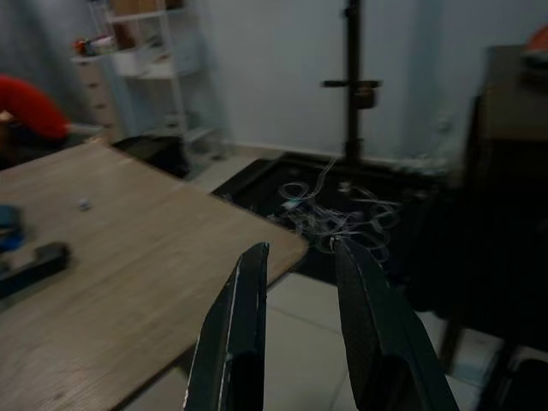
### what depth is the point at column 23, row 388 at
Around 0.251 m.

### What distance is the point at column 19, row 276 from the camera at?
Around 0.357 m.

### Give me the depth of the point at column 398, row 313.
Around 0.074 m.

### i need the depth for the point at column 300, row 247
Around 0.358 m.

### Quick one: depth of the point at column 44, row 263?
Around 0.367 m.

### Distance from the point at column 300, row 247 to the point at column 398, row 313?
Around 0.285 m.

